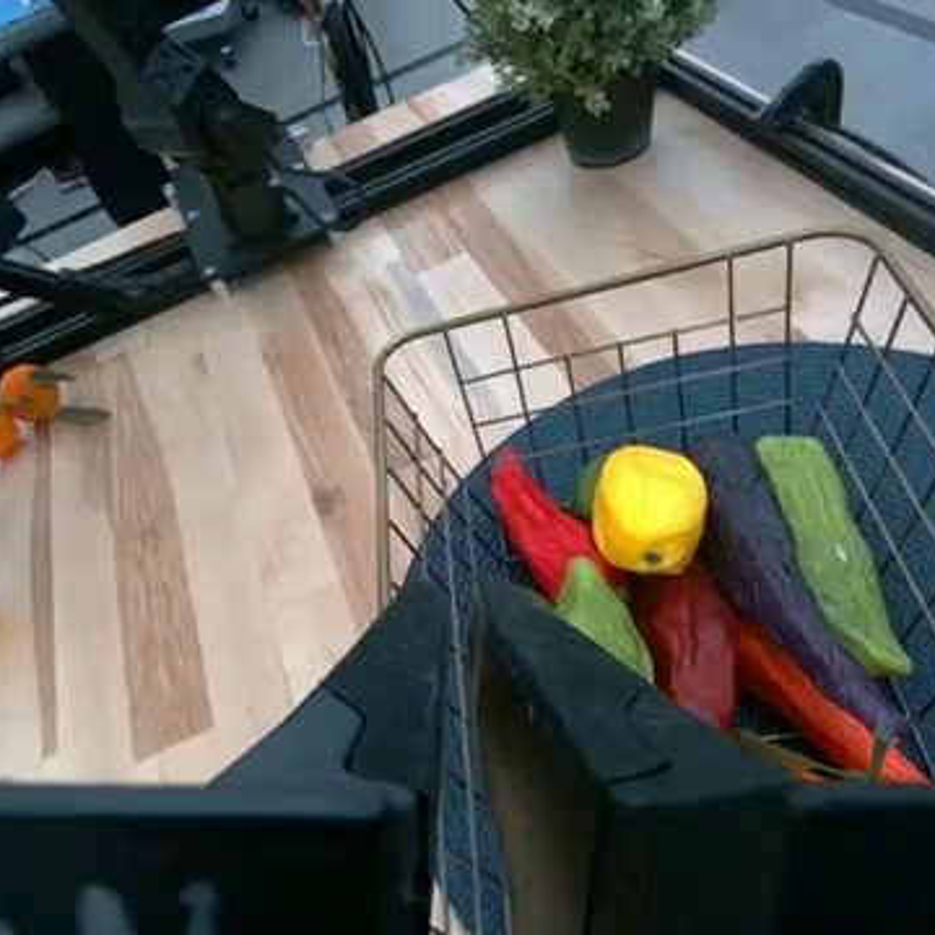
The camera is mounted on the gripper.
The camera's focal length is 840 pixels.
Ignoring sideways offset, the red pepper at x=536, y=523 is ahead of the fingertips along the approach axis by 29.2 cm.
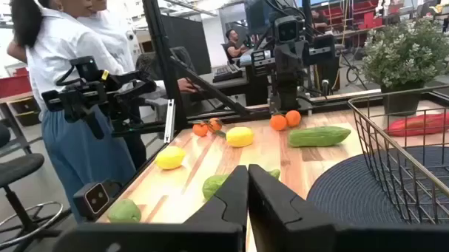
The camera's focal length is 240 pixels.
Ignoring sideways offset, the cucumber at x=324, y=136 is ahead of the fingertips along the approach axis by 34.4 cm.
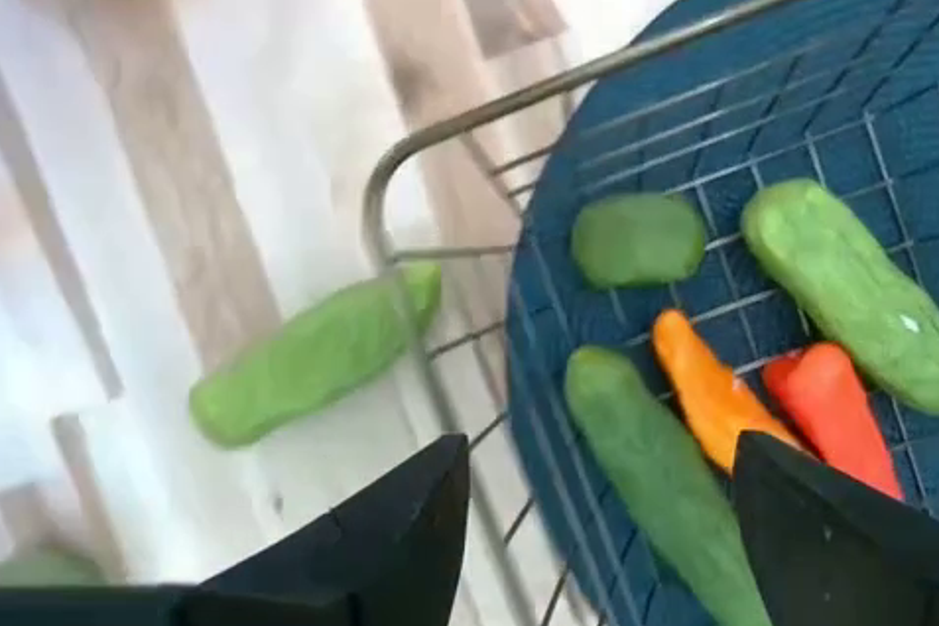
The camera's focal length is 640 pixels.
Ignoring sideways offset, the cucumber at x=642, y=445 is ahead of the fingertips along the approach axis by 13.1 cm.
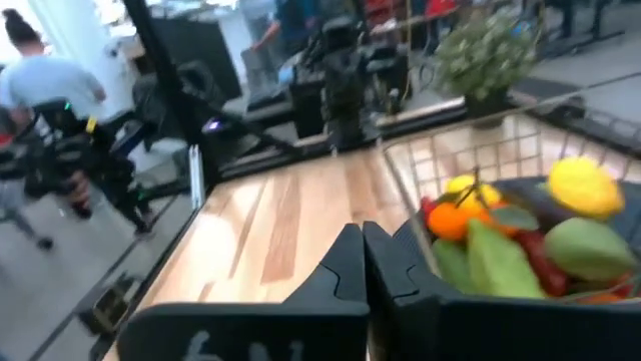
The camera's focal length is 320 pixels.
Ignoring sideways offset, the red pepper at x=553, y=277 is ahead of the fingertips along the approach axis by 11.1 cm.
